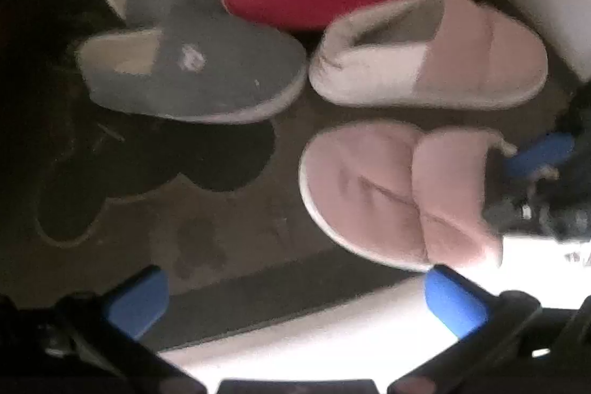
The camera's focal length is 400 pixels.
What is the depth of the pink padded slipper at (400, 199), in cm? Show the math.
True span: about 11.2 cm
Edges: (398, 267), (403, 123)
Apparent span = sqrt((403 - 398)^2 + (267 - 123)^2) = 144 px
Distance = focal length * true span / apparent span = 400 * 11.2 / 144 = 31.1 cm
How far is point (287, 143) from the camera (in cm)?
38.2
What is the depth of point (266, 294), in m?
0.317
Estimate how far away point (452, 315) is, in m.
0.119
